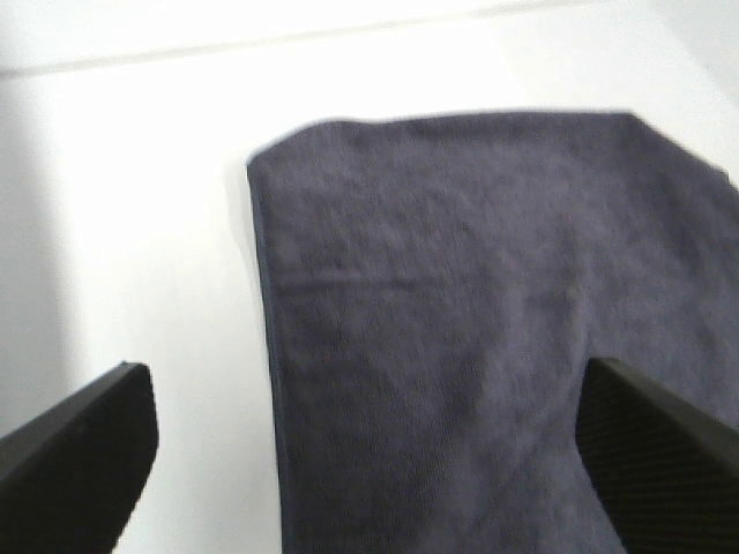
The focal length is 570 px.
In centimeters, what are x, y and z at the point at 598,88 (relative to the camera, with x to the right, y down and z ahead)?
(16.9, -12.0, 42.1)

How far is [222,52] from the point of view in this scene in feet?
1.287

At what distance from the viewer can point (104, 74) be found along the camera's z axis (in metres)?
0.370

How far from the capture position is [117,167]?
33.7cm

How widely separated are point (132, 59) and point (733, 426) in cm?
42.0

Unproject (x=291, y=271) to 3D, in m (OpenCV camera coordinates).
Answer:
(-0.042, 0.011, 0.318)

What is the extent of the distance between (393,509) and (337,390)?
0.199 feet

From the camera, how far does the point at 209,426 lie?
274 millimetres

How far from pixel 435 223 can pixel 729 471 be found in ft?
0.892

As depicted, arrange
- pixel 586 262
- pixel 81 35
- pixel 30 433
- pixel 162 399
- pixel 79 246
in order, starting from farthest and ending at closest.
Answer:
pixel 81 35
pixel 586 262
pixel 79 246
pixel 162 399
pixel 30 433

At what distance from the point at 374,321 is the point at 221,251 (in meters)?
0.095

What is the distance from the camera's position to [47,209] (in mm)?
319

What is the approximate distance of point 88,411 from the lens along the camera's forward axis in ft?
0.309

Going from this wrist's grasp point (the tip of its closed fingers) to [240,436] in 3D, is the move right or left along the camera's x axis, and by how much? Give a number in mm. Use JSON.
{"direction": "left", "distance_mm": 60}

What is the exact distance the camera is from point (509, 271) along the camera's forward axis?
334 millimetres

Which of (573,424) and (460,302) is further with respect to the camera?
(460,302)

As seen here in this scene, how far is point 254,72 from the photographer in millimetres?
387

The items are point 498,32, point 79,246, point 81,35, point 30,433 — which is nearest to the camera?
point 30,433

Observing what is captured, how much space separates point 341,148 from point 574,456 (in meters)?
0.221

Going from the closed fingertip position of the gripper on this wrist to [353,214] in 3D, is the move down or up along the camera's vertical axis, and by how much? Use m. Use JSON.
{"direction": "up", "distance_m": 0.054}

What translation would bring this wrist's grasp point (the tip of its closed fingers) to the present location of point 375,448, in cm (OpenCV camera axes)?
(0.4, 6.4, 15.6)

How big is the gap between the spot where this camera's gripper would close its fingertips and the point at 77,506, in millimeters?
55

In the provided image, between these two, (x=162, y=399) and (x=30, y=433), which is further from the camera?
(x=162, y=399)

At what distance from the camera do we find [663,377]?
0.315 meters

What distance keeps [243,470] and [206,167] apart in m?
0.176

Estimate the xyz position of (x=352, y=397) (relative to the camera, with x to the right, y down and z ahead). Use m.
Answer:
(-0.007, 0.074, 0.288)

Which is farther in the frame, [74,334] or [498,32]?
[498,32]
